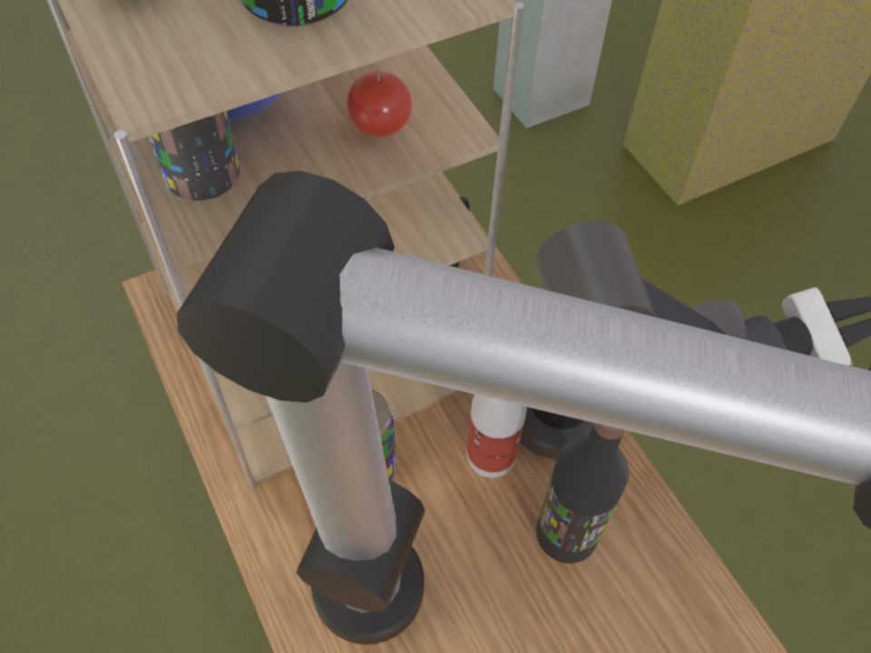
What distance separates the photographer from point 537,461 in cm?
112.5

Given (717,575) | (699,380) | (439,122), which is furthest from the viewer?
(717,575)

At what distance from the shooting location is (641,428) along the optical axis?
1.814 ft

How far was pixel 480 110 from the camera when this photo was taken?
274.3cm

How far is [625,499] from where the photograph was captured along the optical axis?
43.23 inches

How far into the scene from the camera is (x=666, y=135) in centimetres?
245.2

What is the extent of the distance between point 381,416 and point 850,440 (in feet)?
1.810

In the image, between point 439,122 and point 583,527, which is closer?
point 439,122

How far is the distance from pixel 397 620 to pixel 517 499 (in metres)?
0.218

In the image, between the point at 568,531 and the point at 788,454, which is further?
the point at 568,531

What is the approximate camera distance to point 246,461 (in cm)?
103.3

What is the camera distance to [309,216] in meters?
0.520

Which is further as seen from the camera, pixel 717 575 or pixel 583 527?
pixel 717 575

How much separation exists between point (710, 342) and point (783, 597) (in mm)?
1594

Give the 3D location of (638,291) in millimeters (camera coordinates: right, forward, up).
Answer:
(204, 883, 35)

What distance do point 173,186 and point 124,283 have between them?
56.8 cm

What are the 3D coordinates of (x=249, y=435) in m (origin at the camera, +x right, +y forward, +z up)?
(-0.239, 1.127, -0.140)

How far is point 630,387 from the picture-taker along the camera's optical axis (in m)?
0.531

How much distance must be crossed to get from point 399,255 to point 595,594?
2.104 ft

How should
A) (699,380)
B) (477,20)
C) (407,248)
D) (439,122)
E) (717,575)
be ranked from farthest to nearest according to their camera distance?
(717,575)
(407,248)
(439,122)
(477,20)
(699,380)

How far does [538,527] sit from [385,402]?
242mm

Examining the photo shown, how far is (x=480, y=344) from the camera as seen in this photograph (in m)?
0.523

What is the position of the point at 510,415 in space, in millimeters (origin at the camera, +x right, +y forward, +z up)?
(85, 997, -101)
